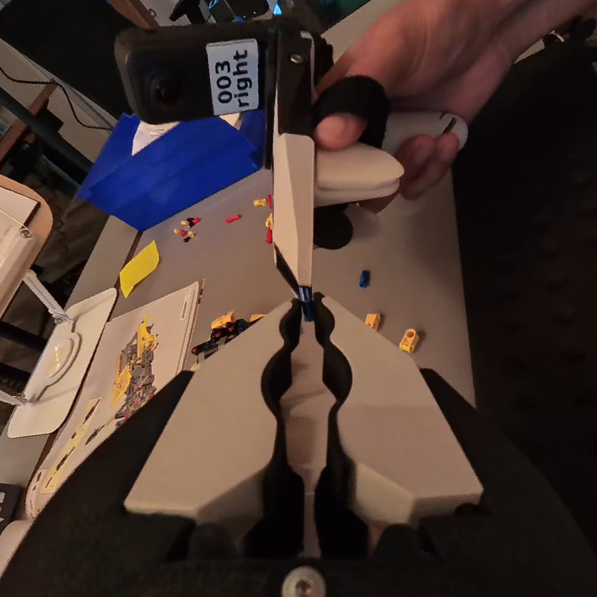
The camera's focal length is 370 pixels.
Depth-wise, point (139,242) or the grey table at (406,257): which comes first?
grey table at (406,257)
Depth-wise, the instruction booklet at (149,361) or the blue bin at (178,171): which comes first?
instruction booklet
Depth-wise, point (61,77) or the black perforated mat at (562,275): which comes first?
black perforated mat at (562,275)
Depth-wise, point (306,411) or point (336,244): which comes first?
point (336,244)
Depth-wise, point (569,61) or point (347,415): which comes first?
point (347,415)
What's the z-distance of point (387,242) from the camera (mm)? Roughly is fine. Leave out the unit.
314
